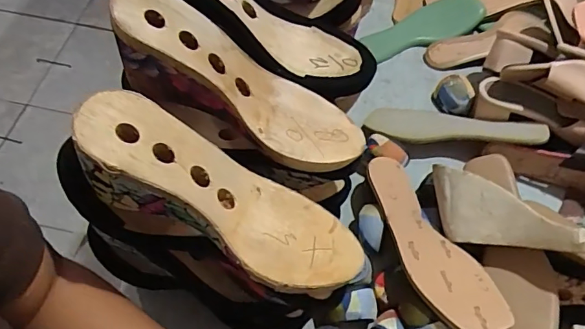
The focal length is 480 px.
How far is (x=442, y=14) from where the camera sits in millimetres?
795

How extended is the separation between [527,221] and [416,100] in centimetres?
29.8

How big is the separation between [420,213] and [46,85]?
147.1cm

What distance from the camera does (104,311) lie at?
37.5 centimetres

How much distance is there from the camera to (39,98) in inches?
62.57

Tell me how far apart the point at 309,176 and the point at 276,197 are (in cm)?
6.2

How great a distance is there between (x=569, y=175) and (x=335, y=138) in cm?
38.9

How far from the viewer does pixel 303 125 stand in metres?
0.434

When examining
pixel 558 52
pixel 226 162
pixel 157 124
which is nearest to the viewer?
pixel 157 124

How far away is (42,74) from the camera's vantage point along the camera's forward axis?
161.9 cm

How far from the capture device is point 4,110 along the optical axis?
1505 millimetres

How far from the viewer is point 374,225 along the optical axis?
1.894 ft

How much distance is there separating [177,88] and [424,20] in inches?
21.65

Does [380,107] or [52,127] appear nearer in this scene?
[380,107]

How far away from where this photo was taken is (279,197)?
400mm

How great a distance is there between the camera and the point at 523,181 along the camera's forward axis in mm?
671

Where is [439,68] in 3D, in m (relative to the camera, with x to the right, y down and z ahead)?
(0.239, -0.156, 0.776)

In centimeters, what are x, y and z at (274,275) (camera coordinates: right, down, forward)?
(-1.4, 8.3, 35.7)

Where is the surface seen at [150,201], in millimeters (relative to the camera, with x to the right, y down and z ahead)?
(-102, 27, 343)

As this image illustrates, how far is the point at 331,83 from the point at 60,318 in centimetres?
30.6

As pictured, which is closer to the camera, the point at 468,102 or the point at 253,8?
the point at 253,8

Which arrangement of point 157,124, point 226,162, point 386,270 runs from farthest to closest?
1. point 386,270
2. point 226,162
3. point 157,124

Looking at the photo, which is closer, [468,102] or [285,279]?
[285,279]
